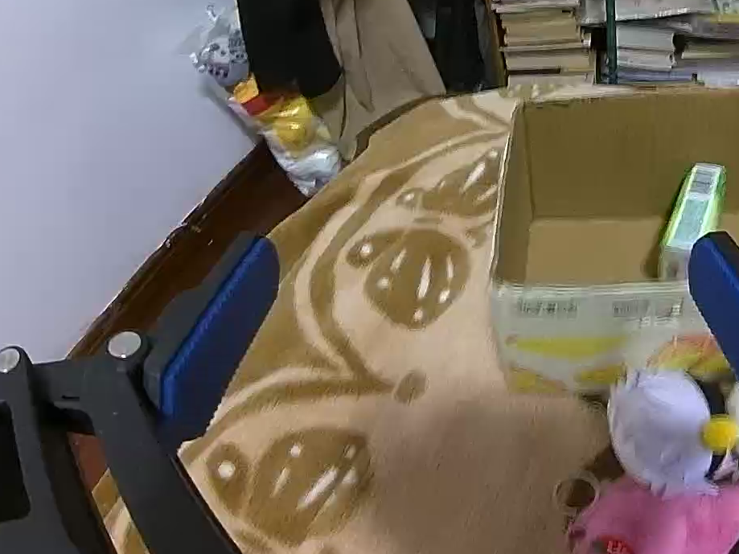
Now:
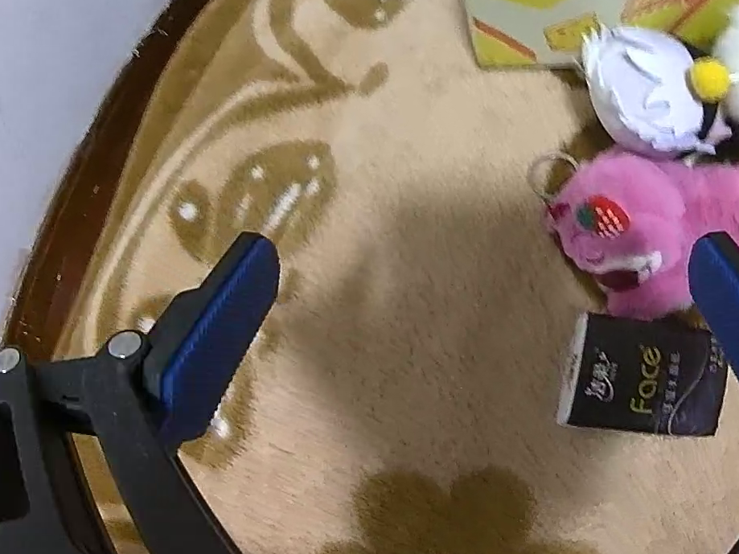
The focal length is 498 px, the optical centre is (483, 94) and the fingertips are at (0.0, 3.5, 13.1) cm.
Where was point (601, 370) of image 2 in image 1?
out of view
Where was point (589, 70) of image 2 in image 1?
[612, 416]
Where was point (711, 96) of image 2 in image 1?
[720, 448]
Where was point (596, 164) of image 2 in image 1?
[611, 499]
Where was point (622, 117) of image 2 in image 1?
[638, 467]
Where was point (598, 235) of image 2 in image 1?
out of view
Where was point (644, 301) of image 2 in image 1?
out of view
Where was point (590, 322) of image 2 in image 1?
out of view
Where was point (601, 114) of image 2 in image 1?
[620, 455]
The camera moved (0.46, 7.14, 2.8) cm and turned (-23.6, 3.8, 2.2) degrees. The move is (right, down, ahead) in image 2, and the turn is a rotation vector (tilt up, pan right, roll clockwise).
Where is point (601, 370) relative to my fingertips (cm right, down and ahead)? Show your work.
In image 1: out of view, so can't triangulate
Estimated depth ≈ 16.0 cm
Right of the camera ≈ 4.4 cm
Down from the camera ≈ 10.2 cm
From the fingertips = (right, down, depth) - fingertips = (4.4, 10.2, 16.0) - (0.0, 3.5, 13.1) = (4.4, 6.7, 2.9) cm
Between the fingers? no
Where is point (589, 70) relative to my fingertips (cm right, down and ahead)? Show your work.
In image 1: (612, 416)
Lens distortion: too large to triangulate
Estimated depth ≈ 20.3 cm
Right of the camera = (x - centre x) · depth / focal length = (589 - 483) · 20.3 / 498 = 4.3 cm
Down from the camera = (y - centre y) · depth / focal length = (70 - 94) · 20.3 / 498 = -1.0 cm
From the fingertips = (right, down, depth) - fingertips = (4.3, -1.0, 20.3) - (0.0, 3.5, 13.1) = (4.3, -4.5, 7.2) cm
Between the fingers? no
